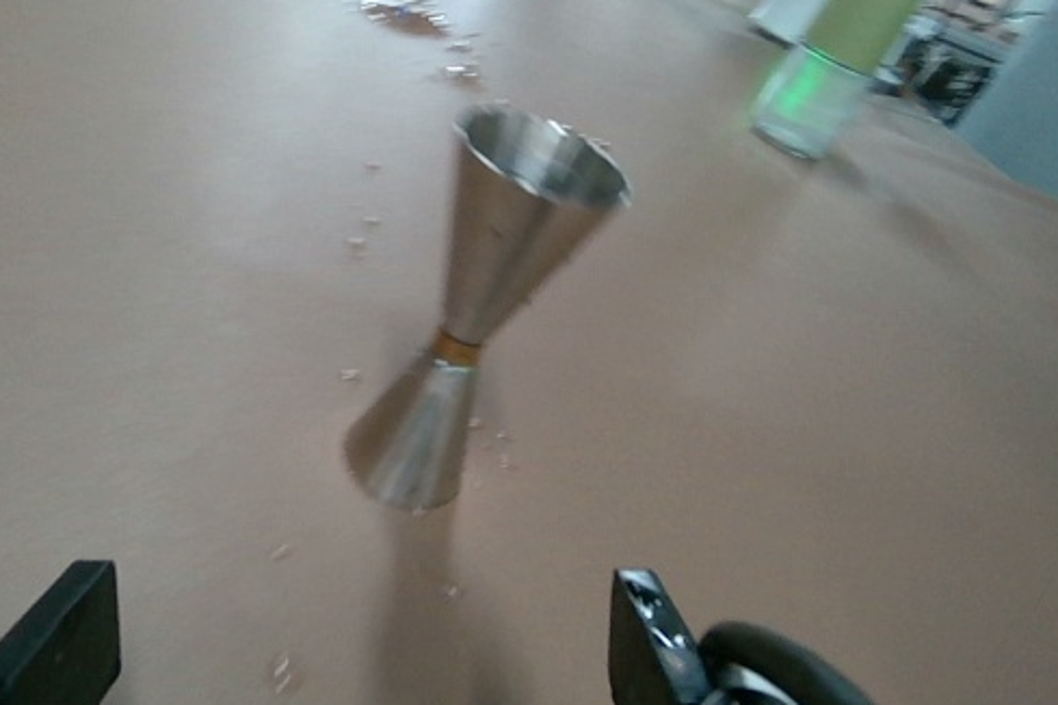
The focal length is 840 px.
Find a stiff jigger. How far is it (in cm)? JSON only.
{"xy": [505, 234], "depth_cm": 20.5}
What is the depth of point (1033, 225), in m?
0.82
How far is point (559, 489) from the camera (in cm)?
29.4
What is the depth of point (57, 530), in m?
0.22
